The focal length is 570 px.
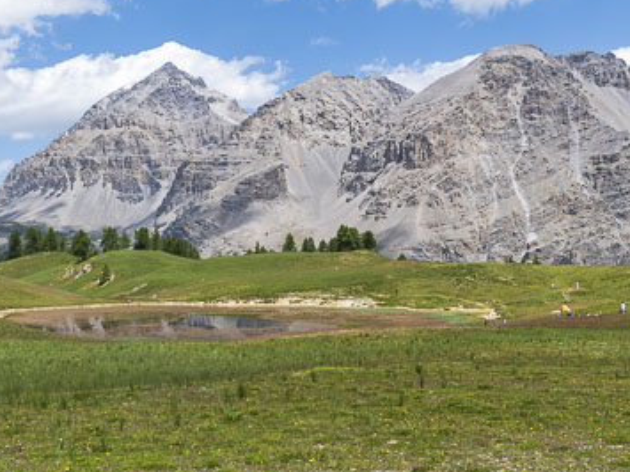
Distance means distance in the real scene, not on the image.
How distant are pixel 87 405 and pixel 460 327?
45.3 m

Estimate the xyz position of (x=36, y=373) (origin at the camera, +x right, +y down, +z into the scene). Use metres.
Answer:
(-17.13, 8.63, 35.69)

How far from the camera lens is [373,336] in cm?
5815

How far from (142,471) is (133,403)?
37.7 feet

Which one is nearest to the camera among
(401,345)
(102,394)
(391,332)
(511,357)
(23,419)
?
(23,419)

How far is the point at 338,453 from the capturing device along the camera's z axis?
18.8m

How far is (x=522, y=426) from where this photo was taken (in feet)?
71.2

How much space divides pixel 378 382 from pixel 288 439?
42.7 ft

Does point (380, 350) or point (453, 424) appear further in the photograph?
point (380, 350)

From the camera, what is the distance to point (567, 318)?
65.0 metres

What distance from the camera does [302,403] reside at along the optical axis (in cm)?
2732

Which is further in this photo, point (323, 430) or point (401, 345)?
point (401, 345)

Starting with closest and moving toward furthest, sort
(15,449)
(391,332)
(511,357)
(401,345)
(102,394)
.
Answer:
(15,449)
(102,394)
(511,357)
(401,345)
(391,332)

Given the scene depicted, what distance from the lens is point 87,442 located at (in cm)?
2082

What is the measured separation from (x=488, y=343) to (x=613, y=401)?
23.9 meters

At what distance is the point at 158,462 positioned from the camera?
18.1 m

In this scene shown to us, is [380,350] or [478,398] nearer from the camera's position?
[478,398]

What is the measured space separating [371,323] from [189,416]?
5256 centimetres

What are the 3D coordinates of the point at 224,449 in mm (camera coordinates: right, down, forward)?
(-3078, 7418, 19572)

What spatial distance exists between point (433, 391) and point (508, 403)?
457cm

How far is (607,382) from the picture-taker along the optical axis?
30.7 metres

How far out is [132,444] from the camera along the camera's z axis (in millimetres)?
20519

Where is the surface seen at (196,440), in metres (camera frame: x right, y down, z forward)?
(-4.31, 7.57, 20.86)
